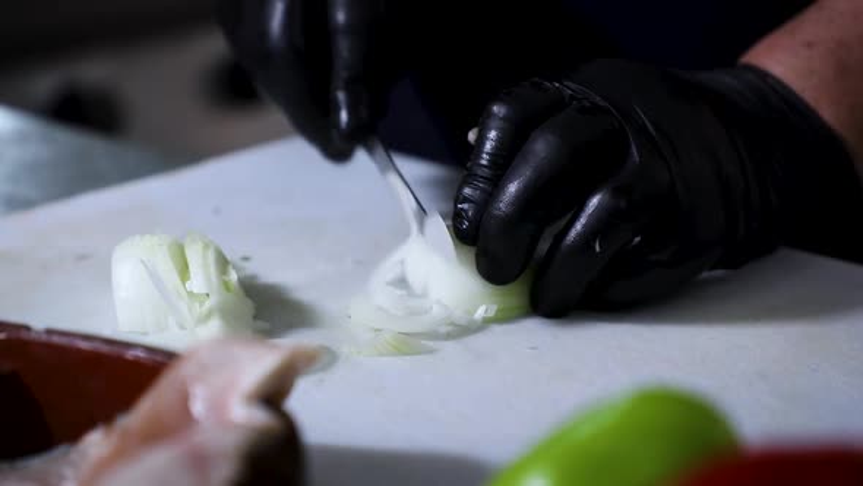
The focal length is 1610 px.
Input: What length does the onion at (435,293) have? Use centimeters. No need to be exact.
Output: Roughly 8 centimetres
